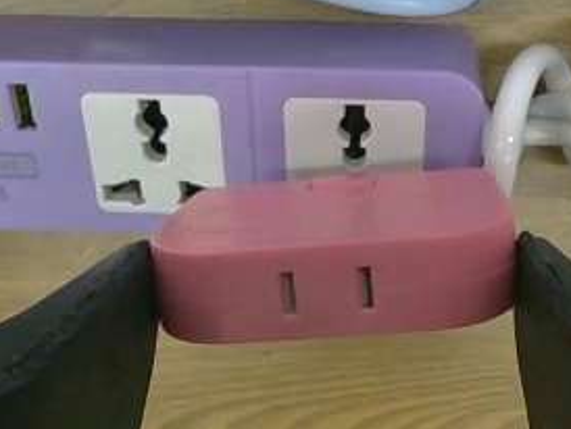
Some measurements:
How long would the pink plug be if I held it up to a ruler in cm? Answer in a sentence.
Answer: The physical length of the pink plug comes to roughly 6.1 centimeters.
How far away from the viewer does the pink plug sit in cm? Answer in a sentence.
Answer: The distance from the camera to the pink plug is 13.6 centimeters.
